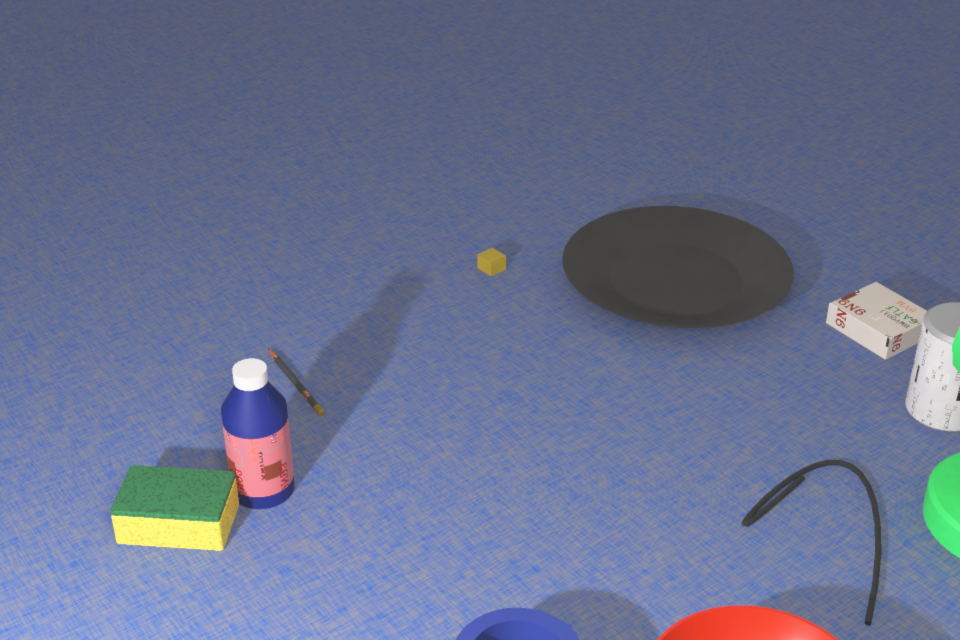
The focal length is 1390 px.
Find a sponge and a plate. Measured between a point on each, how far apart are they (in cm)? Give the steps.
Sponge: at (175, 507), depth ≈ 122.3 cm
Plate: at (678, 266), depth ≈ 162.0 cm
Offset across the image ≈ 54.8 cm
Depth offset = 162.0 − 122.3 = 39.7 cm
Straight-line distance = √(offset across the image² + depth offset²) = √(54.8² + 39.7²) = 67.7 cm
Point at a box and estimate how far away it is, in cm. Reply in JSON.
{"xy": [877, 319], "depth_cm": 148.9}
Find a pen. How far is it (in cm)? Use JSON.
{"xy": [297, 383], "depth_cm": 142.8}
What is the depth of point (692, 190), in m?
1.78
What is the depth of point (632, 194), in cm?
176.9
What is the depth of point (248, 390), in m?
1.22
